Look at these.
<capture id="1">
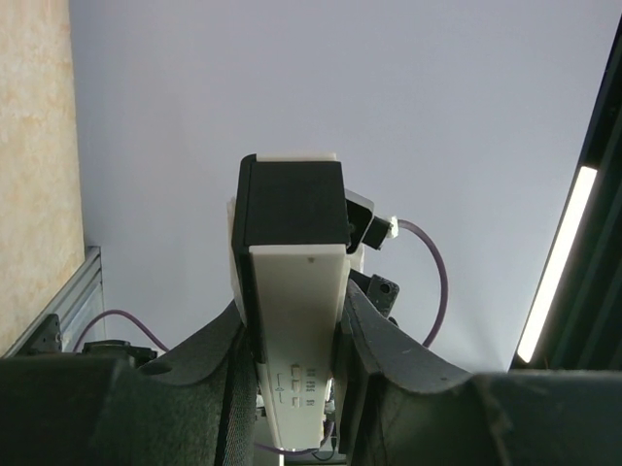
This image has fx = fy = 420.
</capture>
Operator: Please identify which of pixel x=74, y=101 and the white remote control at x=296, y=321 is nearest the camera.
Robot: The white remote control at x=296, y=321
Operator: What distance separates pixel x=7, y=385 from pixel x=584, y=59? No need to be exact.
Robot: Approx. 0.98 metres
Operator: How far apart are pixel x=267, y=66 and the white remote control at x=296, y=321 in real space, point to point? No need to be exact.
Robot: Approx. 0.69 metres
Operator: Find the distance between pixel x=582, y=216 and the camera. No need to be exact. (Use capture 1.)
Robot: Approx. 2.24 metres
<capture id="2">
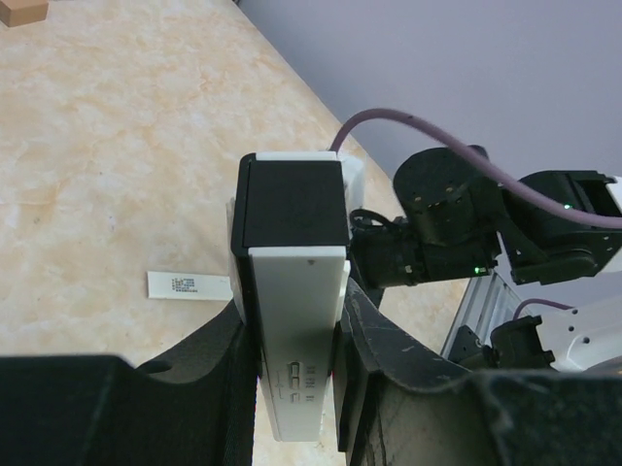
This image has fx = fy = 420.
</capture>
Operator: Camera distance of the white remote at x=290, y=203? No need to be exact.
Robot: Approx. 0.09 metres
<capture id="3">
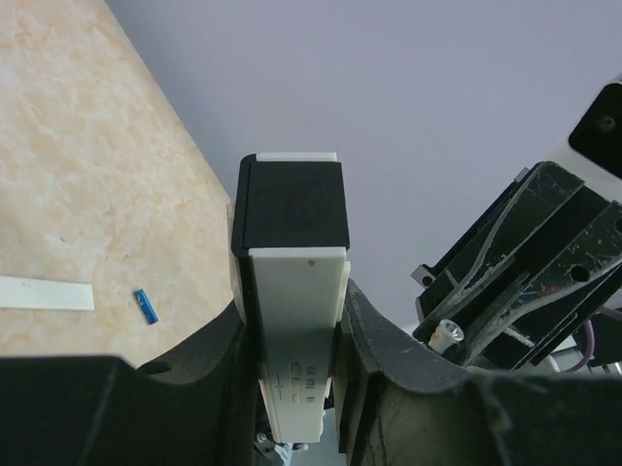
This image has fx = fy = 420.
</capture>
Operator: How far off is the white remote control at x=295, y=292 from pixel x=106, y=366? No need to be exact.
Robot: Approx. 0.06 metres
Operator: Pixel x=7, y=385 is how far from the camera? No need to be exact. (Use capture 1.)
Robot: Approx. 0.03 metres
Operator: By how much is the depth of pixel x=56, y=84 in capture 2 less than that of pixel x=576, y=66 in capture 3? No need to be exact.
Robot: 0.20 metres
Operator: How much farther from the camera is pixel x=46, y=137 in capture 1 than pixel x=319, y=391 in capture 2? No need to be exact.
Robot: 0.42 metres
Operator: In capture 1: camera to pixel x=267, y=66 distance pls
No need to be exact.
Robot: Approx. 0.71 metres
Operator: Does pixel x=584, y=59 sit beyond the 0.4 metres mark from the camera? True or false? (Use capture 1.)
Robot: True
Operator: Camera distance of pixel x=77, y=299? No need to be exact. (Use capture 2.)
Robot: Approx. 0.37 metres
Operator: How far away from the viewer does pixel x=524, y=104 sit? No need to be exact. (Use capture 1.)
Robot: Approx. 0.80 metres
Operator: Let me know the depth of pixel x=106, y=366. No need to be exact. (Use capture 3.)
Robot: Approx. 0.03 metres
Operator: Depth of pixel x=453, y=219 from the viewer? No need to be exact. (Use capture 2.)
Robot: Approx. 0.31 metres
